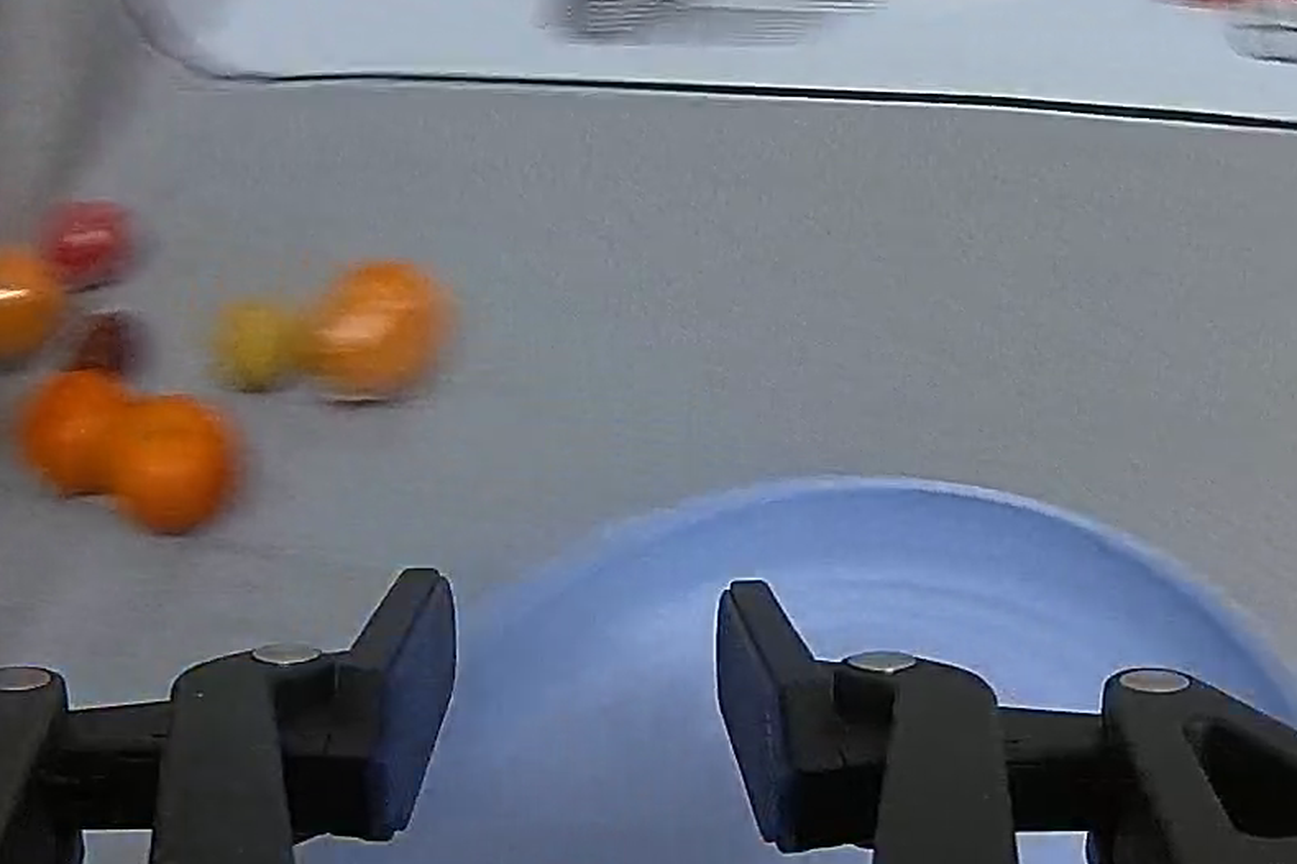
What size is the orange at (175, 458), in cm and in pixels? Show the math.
True span ≈ 3.7 cm
Endpoints: (175, 395), (175, 533)
Span in the image = 533 - 395 = 138 px
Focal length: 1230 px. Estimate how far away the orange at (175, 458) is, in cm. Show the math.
Depth = focal length * true span / span in the image = 1230 * 3.7 / 138 = 33.0 cm
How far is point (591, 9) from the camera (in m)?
0.469
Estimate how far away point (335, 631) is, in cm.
29.3
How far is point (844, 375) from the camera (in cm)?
32.0
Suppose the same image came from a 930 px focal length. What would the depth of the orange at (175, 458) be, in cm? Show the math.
Depth = focal length * true span / span in the image = 930 * 3.7 / 138 = 24.9 cm
